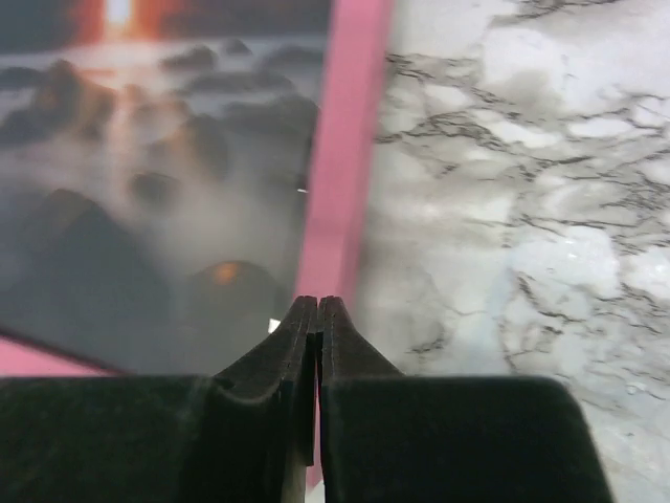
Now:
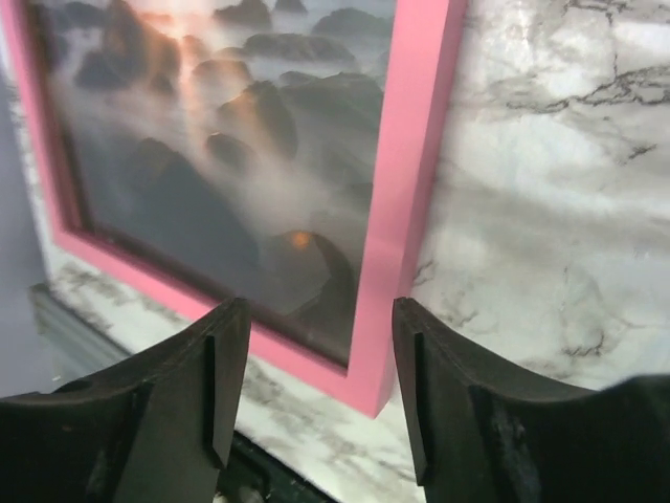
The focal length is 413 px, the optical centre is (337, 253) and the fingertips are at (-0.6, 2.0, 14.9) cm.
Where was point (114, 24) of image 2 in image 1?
[51, 83]
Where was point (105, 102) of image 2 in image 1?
[17, 157]
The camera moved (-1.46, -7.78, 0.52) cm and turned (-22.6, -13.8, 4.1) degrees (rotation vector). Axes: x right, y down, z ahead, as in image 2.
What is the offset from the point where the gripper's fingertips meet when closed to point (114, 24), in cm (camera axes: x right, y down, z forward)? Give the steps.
In image 1: (51, 83)
Lens distortion: small
Without the rotation = (51, 83) rotated by (22.6, 13.8, -4.1) degrees = (111, -88)
Parallax in y = -88 − 24 = -112 px
Pixels from centre = -88 − 253 = -341 px
Depth = (focal length × move down − pixels from centre × move ahead) ÷ parallax = (413 × (-7.78) − (-341) × 0.52) ÷ (-112) = (-3213.14 − (-177.32)) ÷ (-112) = -3035.82 ÷ (-112) = 27.1 cm
Right of the camera ≈ -14.9 cm
Down from the camera ≈ -15.3 cm
From the fingertips = (right, down, depth) − fingertips = (-14.9, -15.3, 27.1) − (-0.6, 2.0, 14.9) = (-14.3, -17.3, 12.2) cm
Between the fingers? no
